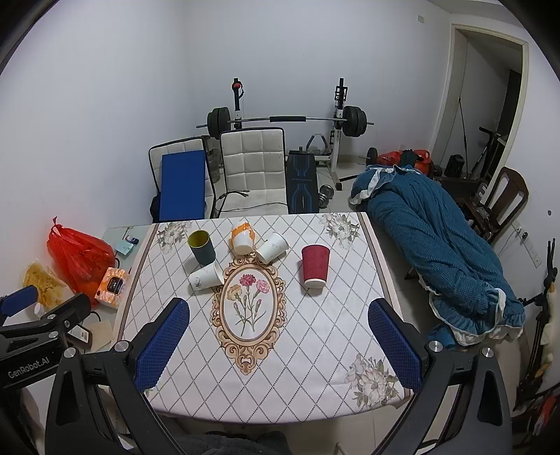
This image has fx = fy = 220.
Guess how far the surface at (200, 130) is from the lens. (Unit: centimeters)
206.9

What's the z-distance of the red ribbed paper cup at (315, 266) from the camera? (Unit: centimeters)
59.3

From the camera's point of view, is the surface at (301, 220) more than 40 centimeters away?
yes

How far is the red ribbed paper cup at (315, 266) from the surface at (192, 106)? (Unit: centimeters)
211.5

